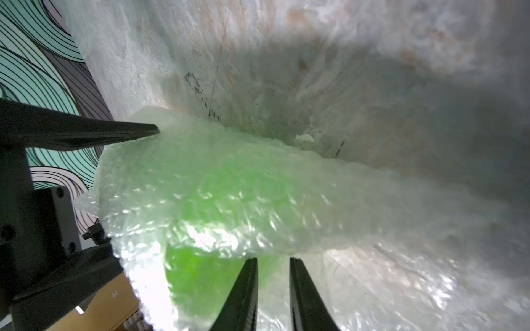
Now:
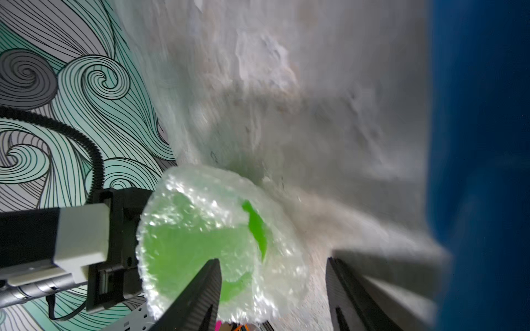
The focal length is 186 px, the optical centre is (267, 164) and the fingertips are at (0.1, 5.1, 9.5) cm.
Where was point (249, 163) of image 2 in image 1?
[278, 110]
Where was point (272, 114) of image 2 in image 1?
[381, 60]
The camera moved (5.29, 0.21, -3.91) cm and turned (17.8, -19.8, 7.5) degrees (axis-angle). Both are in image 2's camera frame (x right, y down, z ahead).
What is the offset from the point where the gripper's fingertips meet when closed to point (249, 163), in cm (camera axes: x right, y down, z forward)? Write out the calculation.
Same point in image 1: (278, 110)
Lens distortion: small
Corrected for the turn = (278, 110) rotated by (-17.8, 19.8, -7.5) degrees = (341, 162)
Shift in x = 341 - 249 = 92 px
Pixels from centre = 341 - 267 = 74 px
Depth = (focal length * move right - pixels from centre * move ahead) / shift = (186 * 5.29 - 74 * (-3.91)) / 92 = (983.94 - (-289.34)) / 92 = 1273.28 / 92 = 13.8 cm
Right of the camera = (x - centre x) * depth / focal length = (249 - 267) * 13.8 / 186 = -1.3 cm
Down from the camera = (y - centre y) * depth / focal length = (163 - 164) * 13.8 / 186 = -0.1 cm
From the fingertips = (right, down, depth) - fingertips = (-1.3, -0.1, 13.8) - (0.1, 5.1, 9.5) = (-1.4, -5.2, 4.3) cm
Between the fingers? no
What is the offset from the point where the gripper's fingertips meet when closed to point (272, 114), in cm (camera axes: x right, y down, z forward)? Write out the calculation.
Same point in image 1: (381, 60)
Lens distortion: small
Corrected for the turn = (381, 60) rotated by (-17.8, 19.8, -7.5) degrees = (453, 88)
Shift in x = 453 - 272 = 181 px
Pixels from centre = 453 - 267 = 186 px
Depth = (focal length * move right - pixels from centre * move ahead) / shift = (186 * 5.29 - 186 * (-3.91)) / 181 = (983.94 - (-727.26)) / 181 = 1711.2 / 181 = 9.5 cm
Right of the camera = (x - centre x) * depth / focal length = (272 - 267) * 9.5 / 186 = 0.3 cm
Down from the camera = (y - centre y) * depth / focal length = (114 - 164) * 9.5 / 186 = -2.6 cm
From the fingertips = (right, down, depth) - fingertips = (0.3, -2.6, 9.5) - (0.1, 5.1, 9.5) = (0.2, -7.7, 0.0) cm
Between the fingers? no
